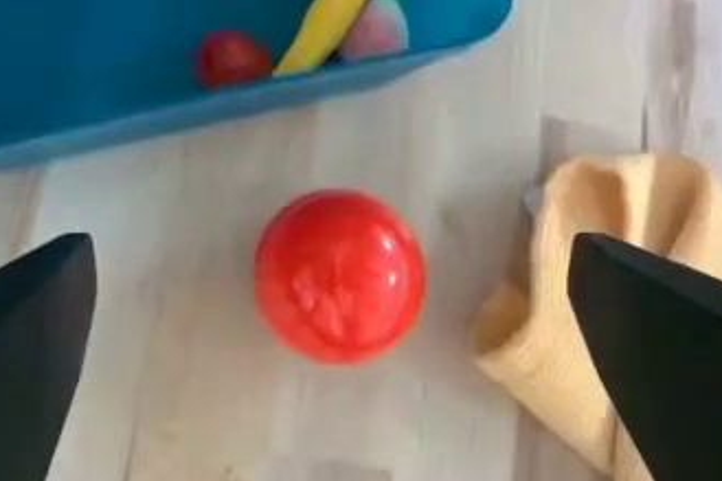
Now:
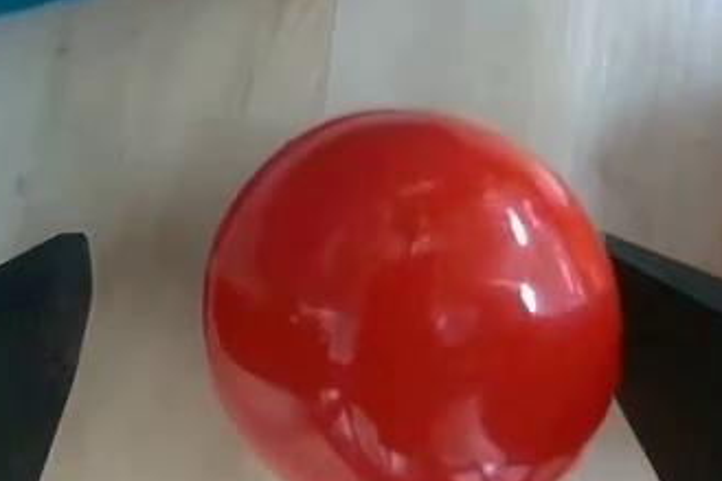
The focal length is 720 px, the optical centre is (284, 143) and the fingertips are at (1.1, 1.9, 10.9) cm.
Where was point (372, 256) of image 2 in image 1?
[324, 258]
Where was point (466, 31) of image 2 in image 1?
[382, 148]
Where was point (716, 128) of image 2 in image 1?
[506, 198]
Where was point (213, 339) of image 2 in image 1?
[259, 285]
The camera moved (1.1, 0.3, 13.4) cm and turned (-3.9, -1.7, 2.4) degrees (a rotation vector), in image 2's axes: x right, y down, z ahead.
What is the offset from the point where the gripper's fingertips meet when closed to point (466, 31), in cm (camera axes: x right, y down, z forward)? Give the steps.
In image 1: (382, 148)
Lens distortion: small
Corrected for the turn = (382, 148) rotated by (3.9, 1.7, -2.4) degrees = (403, 94)
Parallax in x = 403 - 466 = -63 px
Pixels from centre = 403 - 284 = 119 px
Depth = (focal length * move right - pixels from centre * move ahead) / parallax = (720 * 1.1 - 119 * 13.4) / (-63) = (792 - 1594.6) / (-63) = -802.6 / (-63) = 12.7 cm
Right of the camera = (x - centre x) * depth / focal length = (466 - 284) * 12.7 / 720 = 3.2 cm
Down from the camera = (y - centre y) * depth / focal length = (31 - 143) * 12.7 / 720 = -2.0 cm
From the fingertips = (right, down, depth) - fingertips = (3.2, -2.0, 12.7) - (1.1, 1.9, 10.9) = (2.1, -3.9, 1.8) cm
Would closing now pinch that exact spot? no
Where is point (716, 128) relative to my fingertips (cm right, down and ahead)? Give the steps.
In image 1: (506, 198)
Lens distortion: small
Corrected for the turn = (506, 198) rotated by (3.9, 1.7, -2.4) degrees = (530, 139)
Parallax in x = 530 - 716 = -186 px
Pixels from centre = 530 - 284 = 246 px
Depth = (focal length * move right - pixels from centre * move ahead) / parallax = (720 * 1.1 - 246 * 13.4) / (-186) = (792 - 3296.4) / (-186) = -2504.4 / (-186) = 13.5 cm
Right of the camera = (x - centre x) * depth / focal length = (716 - 284) * 13.5 / 720 = 8.1 cm
Down from the camera = (y - centre y) * depth / focal length = (128 - 143) * 13.5 / 720 = -0.3 cm
From the fingertips = (right, down, depth) - fingertips = (8.1, -0.3, 13.5) - (1.1, 1.9, 10.9) = (7.0, -2.2, 2.6) cm
Would closing now pinch that exact spot? no
